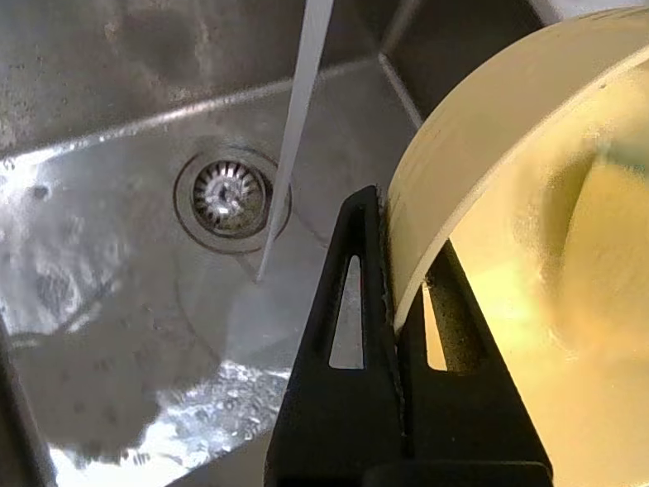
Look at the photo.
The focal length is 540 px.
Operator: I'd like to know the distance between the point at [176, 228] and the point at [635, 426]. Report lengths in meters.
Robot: 0.448 m
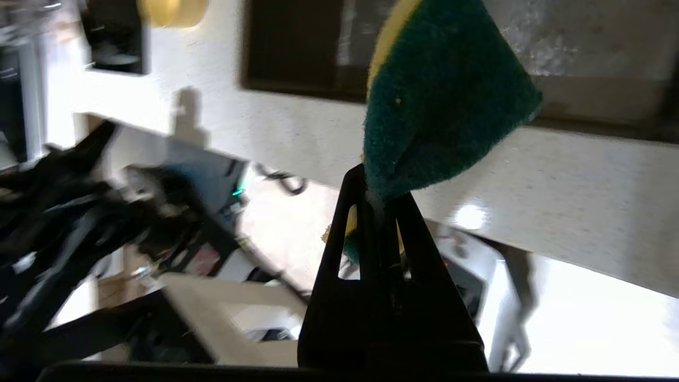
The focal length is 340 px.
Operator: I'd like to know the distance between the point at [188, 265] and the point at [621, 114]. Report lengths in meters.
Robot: 0.673 m
